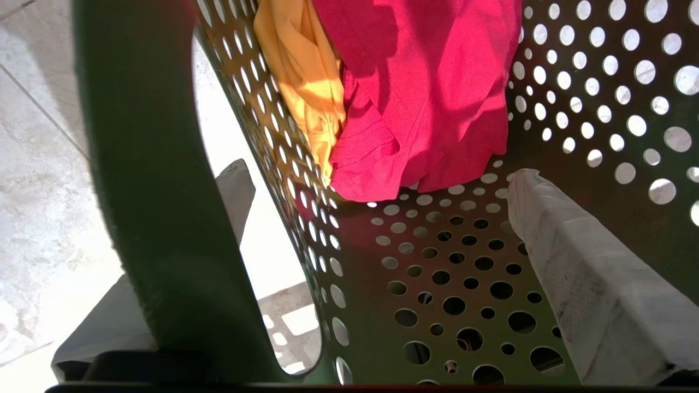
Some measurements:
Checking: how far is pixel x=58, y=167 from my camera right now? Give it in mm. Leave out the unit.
399
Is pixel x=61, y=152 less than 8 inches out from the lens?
No
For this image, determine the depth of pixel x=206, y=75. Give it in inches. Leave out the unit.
15.5
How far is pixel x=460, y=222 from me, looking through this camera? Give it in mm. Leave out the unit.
281
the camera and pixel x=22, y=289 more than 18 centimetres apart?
Yes
